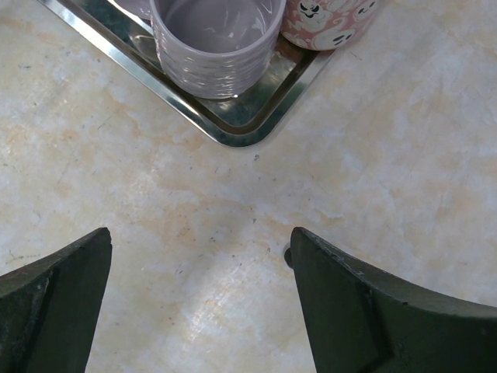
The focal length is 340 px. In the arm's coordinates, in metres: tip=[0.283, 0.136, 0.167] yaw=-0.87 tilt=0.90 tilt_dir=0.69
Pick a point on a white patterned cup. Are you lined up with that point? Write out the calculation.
White patterned cup: pixel (215, 34)
Where the gripper would land if lowered vertically: (200, 217)
Gap right in the image ≈ 0.012 m
Gap up in the image ≈ 0.164 m
Image right, in the arm's axes = (cos(yaw), sin(yaw)) = (cos(-0.87), sin(-0.87)) = (0.645, -0.764)
Image up, in the arm's axes = (-sin(yaw), cos(yaw)) = (0.764, 0.645)
Move = gap right * image right + gap up * image up = 0.012 * (0.645, -0.764) + 0.164 * (0.764, 0.645) = (0.133, 0.097) m
Goal = tip + move = (0.283, 0.136) + (0.133, 0.097) = (0.416, 0.233) m
Length of the move = sqrt(0.133^2 + 0.097^2) = 0.165 m
Lined up (within 0.02 m)? 0.165 >= 0.02, so no
